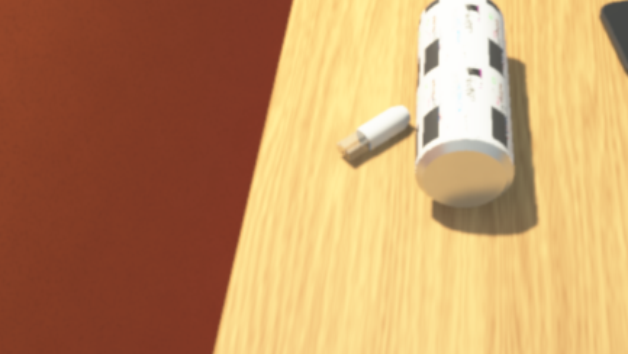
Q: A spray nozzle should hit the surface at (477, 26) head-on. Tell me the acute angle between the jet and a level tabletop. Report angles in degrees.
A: 68
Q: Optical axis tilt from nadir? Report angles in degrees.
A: 44
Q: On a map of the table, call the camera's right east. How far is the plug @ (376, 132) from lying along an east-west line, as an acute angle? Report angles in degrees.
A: 36
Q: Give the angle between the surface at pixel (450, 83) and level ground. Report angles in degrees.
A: 14
